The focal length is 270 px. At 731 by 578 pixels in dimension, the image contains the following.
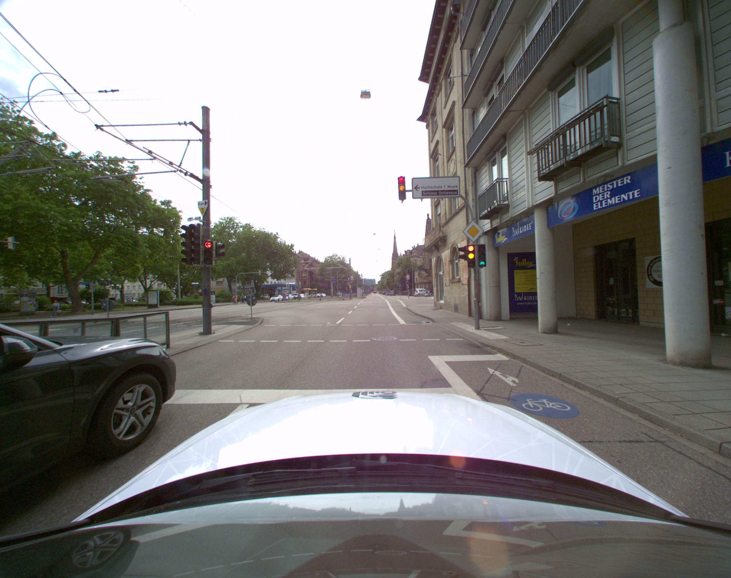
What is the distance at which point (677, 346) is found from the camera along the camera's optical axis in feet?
15.4

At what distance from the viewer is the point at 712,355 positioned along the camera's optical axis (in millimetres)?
5134

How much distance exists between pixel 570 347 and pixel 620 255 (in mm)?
9229

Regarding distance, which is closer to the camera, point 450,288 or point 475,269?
point 475,269

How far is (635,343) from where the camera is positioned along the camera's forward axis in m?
6.48

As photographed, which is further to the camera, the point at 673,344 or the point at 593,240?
the point at 593,240

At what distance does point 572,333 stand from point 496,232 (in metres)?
5.18

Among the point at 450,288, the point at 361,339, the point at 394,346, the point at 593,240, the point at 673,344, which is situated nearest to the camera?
the point at 673,344

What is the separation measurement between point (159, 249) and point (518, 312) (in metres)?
43.7

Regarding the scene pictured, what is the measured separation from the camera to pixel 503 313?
12.2m

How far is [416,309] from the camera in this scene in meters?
21.0

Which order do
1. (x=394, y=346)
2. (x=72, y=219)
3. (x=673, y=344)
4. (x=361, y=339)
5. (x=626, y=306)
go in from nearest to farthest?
(x=673, y=344) < (x=394, y=346) < (x=361, y=339) < (x=626, y=306) < (x=72, y=219)

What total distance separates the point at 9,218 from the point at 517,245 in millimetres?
36926

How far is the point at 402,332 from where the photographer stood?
952 cm

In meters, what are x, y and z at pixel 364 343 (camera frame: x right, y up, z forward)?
(-0.17, -1.58, 7.72)

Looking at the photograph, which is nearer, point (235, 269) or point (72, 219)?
point (72, 219)

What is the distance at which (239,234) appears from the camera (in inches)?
2784

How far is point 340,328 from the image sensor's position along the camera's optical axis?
11000mm

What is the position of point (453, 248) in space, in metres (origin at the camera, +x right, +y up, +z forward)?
(4.99, 2.29, 16.37)

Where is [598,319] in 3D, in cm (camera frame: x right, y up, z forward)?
(915, -126, 1100)

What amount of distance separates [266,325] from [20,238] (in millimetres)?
29248

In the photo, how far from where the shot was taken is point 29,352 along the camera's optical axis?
1.78 m

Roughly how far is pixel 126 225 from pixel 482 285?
115ft
